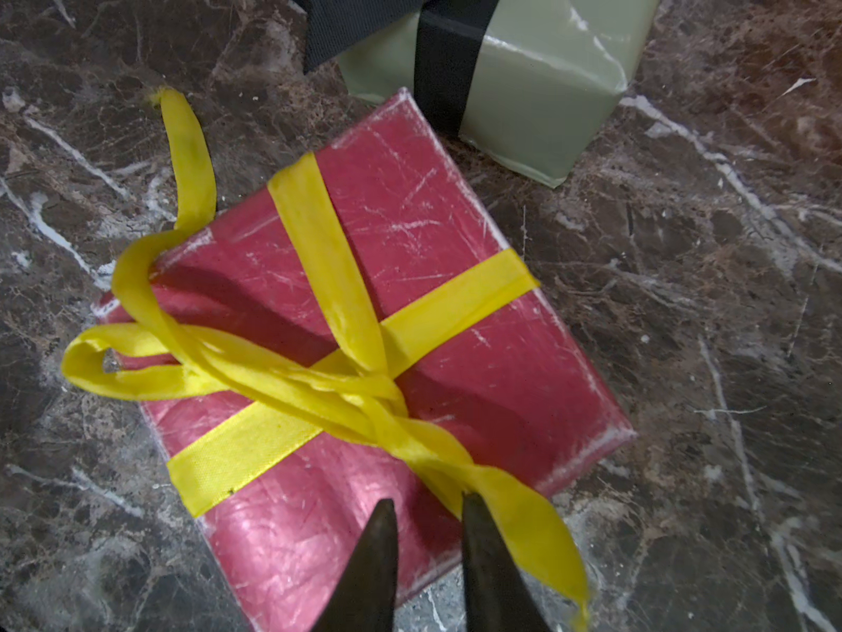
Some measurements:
After exchanging the positions of the black satin ribbon at (435, 95) and the yellow satin ribbon at (341, 398), would the camera see the yellow satin ribbon at (341, 398) as the more distant of the two?
a. yes
b. no
Answer: a
Which way should the olive green paper-wrapped box at (558, 49) slide to reach the farther side edge of the photo, left or right?
a. right
b. left
Answer: b
